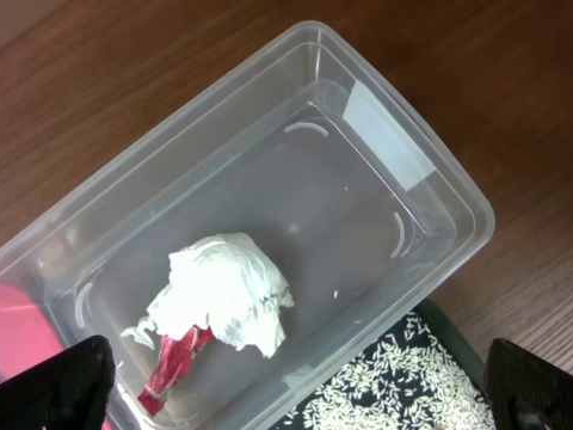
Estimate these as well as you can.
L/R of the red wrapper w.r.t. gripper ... Left
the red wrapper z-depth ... 300 mm
